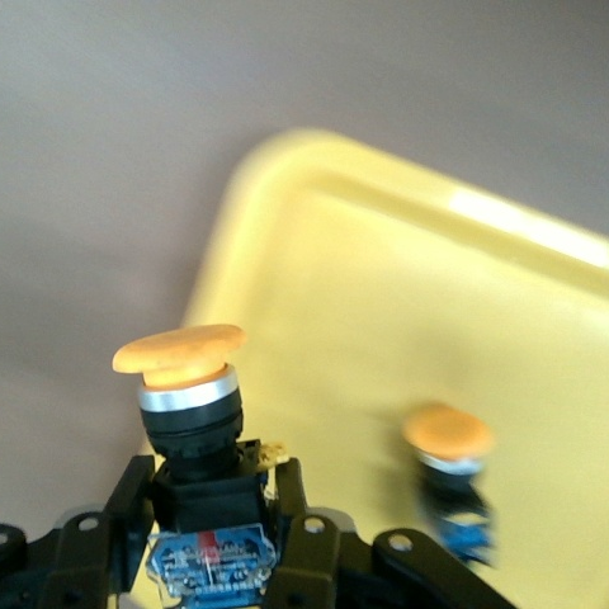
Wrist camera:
In an upside-down mirrored copy of this picture, flipped only top to bottom, which half holds the yellow button at pixel 183,358: left or right?
left
With the gripper at the image centre, which of its sides is more likely to bump the yellow button at pixel 183,358, right or left?
left
